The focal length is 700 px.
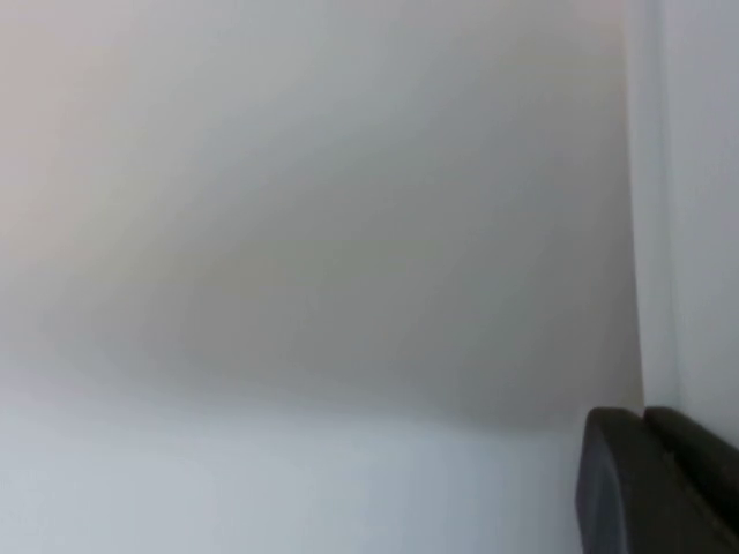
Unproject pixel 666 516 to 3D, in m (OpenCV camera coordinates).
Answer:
(0.034, 0.026, 0.079)

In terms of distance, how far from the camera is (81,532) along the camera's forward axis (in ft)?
0.42

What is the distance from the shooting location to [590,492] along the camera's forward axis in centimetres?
10.8

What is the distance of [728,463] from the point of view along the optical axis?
3.58 inches

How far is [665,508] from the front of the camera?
8.1 cm

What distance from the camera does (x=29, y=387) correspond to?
0.409ft

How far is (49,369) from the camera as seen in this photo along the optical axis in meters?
0.13

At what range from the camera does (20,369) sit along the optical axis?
0.12m

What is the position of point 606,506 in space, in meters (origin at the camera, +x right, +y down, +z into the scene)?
(0.033, 0.030, 0.097)

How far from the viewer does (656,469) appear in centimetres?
9.0

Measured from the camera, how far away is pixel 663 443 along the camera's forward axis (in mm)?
98

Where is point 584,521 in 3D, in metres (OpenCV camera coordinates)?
(0.035, 0.037, 0.112)
